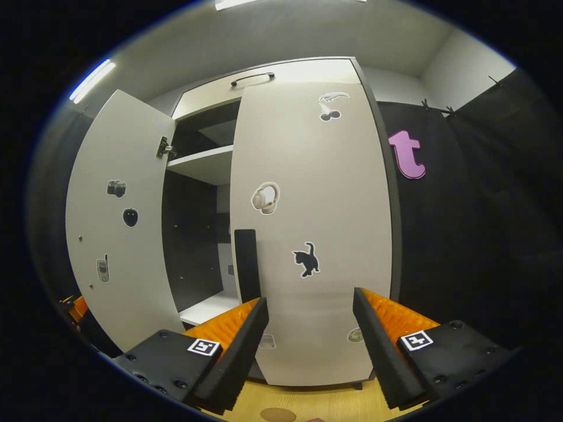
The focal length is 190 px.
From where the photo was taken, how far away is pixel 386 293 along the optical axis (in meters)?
0.26

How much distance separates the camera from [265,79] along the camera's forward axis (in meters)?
0.36

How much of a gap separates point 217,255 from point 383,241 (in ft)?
1.94

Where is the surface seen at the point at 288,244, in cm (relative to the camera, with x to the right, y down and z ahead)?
(1.1, 6.1, 29.9)

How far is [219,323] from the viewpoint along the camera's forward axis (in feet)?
0.33

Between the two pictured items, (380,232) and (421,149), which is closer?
(380,232)

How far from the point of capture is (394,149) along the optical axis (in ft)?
2.35

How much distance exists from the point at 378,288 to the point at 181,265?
508mm

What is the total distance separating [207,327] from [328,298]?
0.781 feet

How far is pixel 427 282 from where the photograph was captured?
62.2 cm

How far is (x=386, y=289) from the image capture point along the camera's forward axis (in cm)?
25.6

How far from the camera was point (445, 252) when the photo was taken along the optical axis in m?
0.61

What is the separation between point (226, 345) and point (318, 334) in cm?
28.5

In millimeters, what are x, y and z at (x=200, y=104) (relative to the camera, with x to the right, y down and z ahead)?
(-231, -327, 404)

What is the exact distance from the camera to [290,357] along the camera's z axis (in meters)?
0.28

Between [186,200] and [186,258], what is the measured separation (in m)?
0.20

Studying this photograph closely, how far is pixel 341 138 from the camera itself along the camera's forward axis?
0.975 feet

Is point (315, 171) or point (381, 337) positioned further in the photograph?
point (315, 171)

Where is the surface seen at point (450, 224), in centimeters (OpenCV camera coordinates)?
(77.9, 6.8, 60.9)

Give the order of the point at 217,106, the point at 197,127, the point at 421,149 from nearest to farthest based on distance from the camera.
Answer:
1. the point at 217,106
2. the point at 197,127
3. the point at 421,149

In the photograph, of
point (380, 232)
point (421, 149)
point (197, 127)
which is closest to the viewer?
point (380, 232)

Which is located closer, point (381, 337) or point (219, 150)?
point (381, 337)

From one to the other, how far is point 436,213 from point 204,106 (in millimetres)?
994
